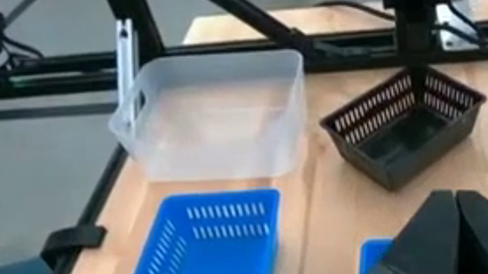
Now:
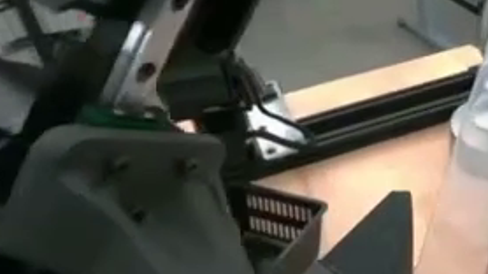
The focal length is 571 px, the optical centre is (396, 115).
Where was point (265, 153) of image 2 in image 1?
[445, 45]
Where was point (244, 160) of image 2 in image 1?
[428, 46]
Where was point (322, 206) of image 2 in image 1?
[482, 98]
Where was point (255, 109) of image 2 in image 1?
[442, 6]
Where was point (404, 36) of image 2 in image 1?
out of view
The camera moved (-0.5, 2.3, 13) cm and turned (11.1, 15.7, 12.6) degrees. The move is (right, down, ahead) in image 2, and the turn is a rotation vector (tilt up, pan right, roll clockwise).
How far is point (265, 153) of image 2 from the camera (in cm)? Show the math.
In image 1: (445, 45)
Lens distortion: small
Without the rotation = (445, 45) rotated by (-11.1, -15.7, -12.6) degrees = (284, 164)
Disparity in x = 284 - 265 = 19 px
Pixels from centre = 284 - 396 = -112 px
Depth = (focal length · move right - pixels from centre · move ahead) / disparity = (571 · (-0.5) - (-112) · 13) / 19 = (-285.5 - (-1456)) / 19 = 1170.5 / 19 = 61.6 cm
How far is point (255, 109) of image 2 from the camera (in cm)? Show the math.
In image 1: (442, 6)
Lens distortion: small
Without the rotation = (442, 6) rotated by (-11.1, -15.7, -12.6) degrees = (272, 127)
Disparity in y = 127 - 109 = 18 px
Pixels from centre = 127 - 115 = 12 px
Depth = (focal length · move down - pixels from centre · move ahead) / disparity = (571 · 2.3 - 12 · 13) / 18 = (1313.3 - 156) / 18 = 1157.3 / 18 = 64.3 cm
